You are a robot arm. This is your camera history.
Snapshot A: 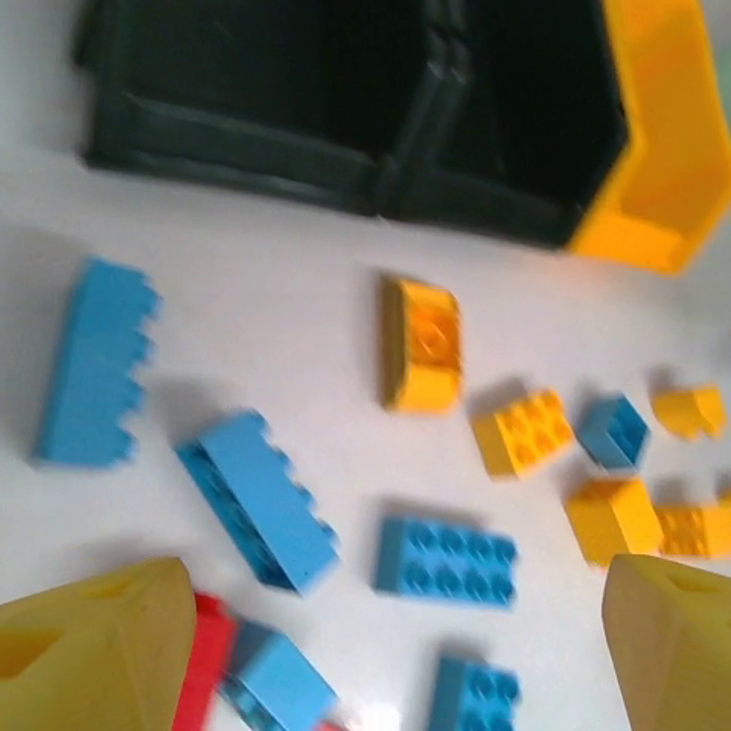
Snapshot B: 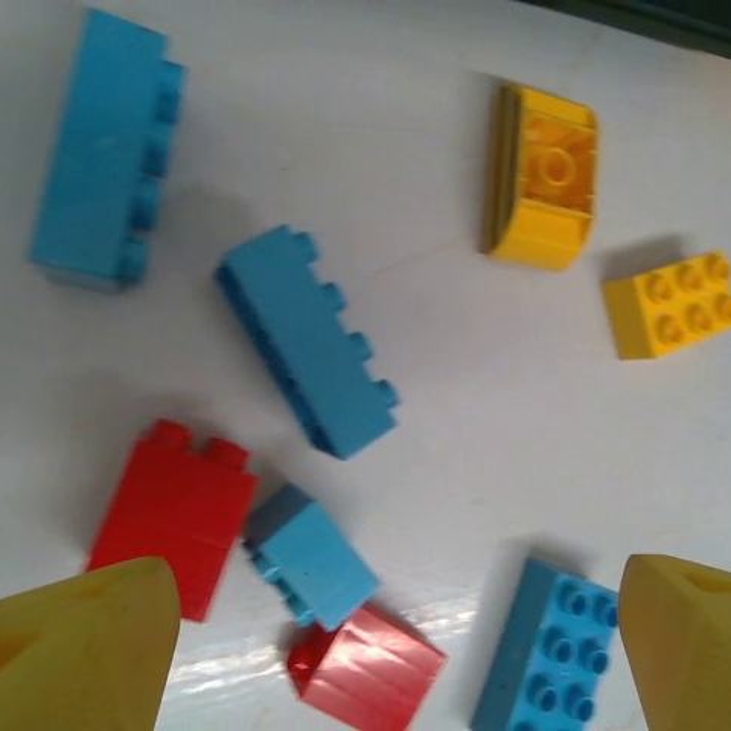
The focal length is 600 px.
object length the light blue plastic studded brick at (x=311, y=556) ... 0.041 m
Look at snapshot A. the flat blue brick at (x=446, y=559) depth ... 0.252 m
